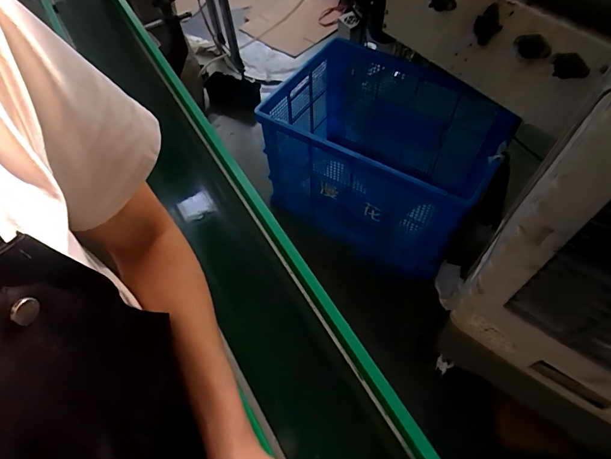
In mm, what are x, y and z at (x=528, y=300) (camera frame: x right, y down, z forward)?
(453, 145, 778)

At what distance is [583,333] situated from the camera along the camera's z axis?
28.53 inches

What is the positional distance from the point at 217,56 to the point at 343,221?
3.977 ft

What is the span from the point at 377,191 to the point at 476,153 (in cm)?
55.6

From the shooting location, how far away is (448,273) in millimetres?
1459

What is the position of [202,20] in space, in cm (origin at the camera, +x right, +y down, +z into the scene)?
(-53.4, -108.8, 199.2)

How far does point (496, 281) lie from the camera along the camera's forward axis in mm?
810

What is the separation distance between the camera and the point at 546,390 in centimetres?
106.9

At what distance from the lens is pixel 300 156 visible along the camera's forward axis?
1305 mm

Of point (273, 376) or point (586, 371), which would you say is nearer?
point (273, 376)

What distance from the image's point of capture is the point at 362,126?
180.2cm

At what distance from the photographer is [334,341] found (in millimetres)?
491

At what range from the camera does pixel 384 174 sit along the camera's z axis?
1186 mm

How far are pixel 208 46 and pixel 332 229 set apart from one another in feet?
4.371

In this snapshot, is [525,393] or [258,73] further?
[258,73]

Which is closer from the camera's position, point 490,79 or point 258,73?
point 490,79

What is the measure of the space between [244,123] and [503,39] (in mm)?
1274

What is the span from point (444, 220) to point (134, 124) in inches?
44.02

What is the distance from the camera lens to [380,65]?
4.968 feet

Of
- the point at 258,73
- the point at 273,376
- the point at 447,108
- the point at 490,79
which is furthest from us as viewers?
the point at 258,73

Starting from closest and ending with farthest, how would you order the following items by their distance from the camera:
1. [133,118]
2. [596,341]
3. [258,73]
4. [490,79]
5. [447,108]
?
[133,118] < [596,341] < [490,79] < [447,108] < [258,73]

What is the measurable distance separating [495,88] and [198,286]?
1.159m

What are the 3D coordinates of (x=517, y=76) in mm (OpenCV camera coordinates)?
(591, -425, 1067)
